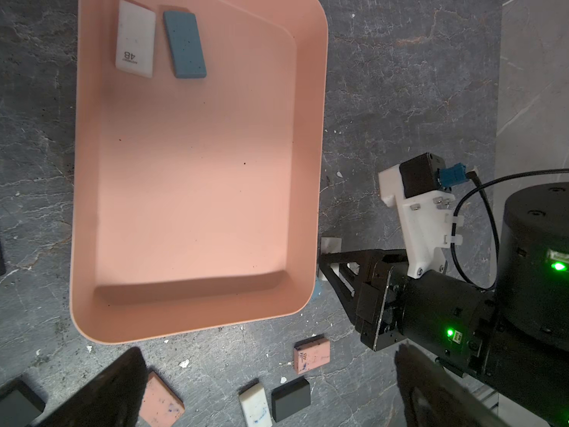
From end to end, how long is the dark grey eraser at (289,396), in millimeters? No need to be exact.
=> ~46 millimeters
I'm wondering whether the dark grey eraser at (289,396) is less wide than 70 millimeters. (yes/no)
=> yes
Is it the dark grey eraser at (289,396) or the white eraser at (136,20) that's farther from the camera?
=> the dark grey eraser
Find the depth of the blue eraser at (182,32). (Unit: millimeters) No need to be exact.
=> ~203 millimeters
